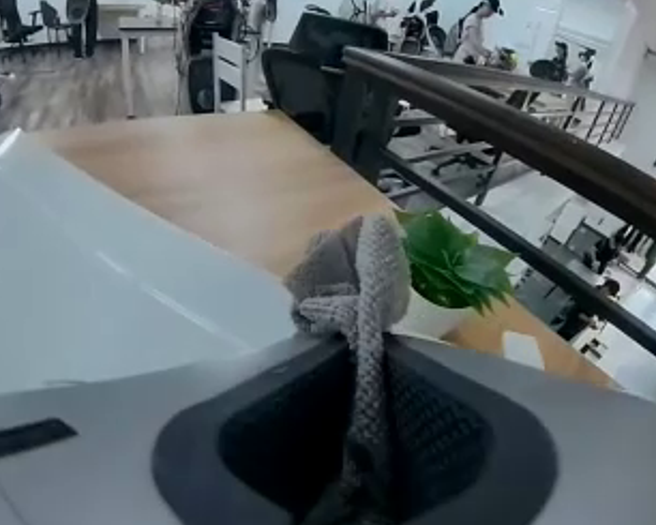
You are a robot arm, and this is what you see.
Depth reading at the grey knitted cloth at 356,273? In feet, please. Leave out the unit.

0.4

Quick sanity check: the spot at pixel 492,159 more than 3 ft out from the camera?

Yes

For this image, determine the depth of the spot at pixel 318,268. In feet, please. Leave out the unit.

0.4

